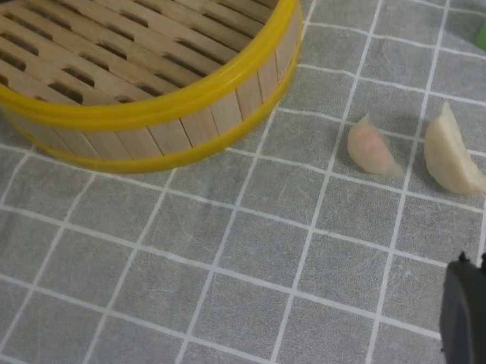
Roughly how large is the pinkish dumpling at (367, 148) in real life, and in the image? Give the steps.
Actual size: about 3.7 cm
Edges: (353, 126), (385, 175)
Size in the image = sqrt((385 - 353)^2 + (175 - 126)^2) = 59 px
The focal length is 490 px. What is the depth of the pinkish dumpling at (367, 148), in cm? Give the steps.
Depth = focal length * actual size / size in the image = 490 * 3.7 / 59 = 30.7 cm
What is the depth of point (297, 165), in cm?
31.7
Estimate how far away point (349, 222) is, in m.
0.299
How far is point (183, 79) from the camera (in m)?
0.318
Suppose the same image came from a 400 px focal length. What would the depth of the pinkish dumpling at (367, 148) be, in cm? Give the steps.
Depth = focal length * actual size / size in the image = 400 * 3.7 / 59 = 25.1 cm
